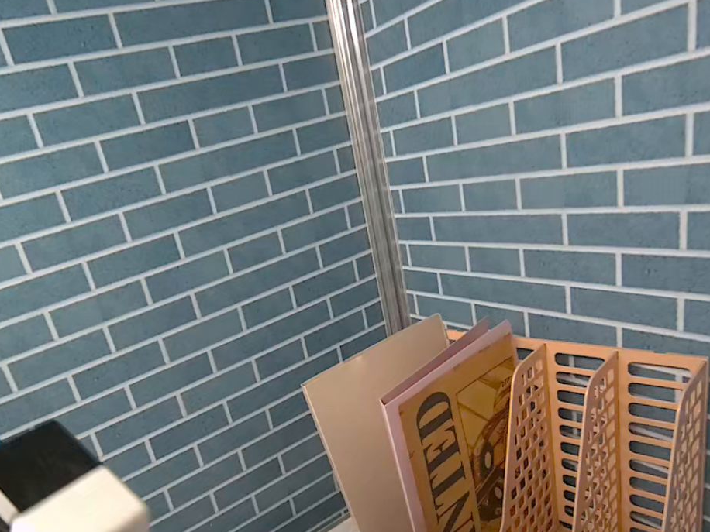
<question>Compare the spot at pixel 211,461 with the tan file organizer @ 587,481: which one is closer to the camera? Return JSON.</question>
<answer>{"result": "tan file organizer @ 587,481"}</answer>
<question>Along the viewing direction, how far away is the spot at pixel 74,328 (inches)? Return JSON.</question>
<answer>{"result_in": 24.6}</answer>
<question>Find the distance between the spot at pixel 180,298 and the camera. Give it in inches. Return JSON.</question>
<answer>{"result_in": 27.8}</answer>
<question>Camera distance of the spot at pixel 236,451 (inches)? Return JSON.</question>
<answer>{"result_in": 30.5}</answer>
<question>How far back from the spot at pixel 112,158 is the spot at pixel 435,122 along the optical axis (inches)? Return JSON.</question>
<answer>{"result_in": 4.8}</answer>
<question>Quick one: depth of the spot at pixel 673,63 (inches)? Return JSON.</question>
<answer>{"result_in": 21.0}</answer>
<question>how far away is the tan file organizer @ 587,481 from the spot at pixel 236,451
Give it in inches. Return JSON.</question>
<answer>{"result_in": 19.0}</answer>
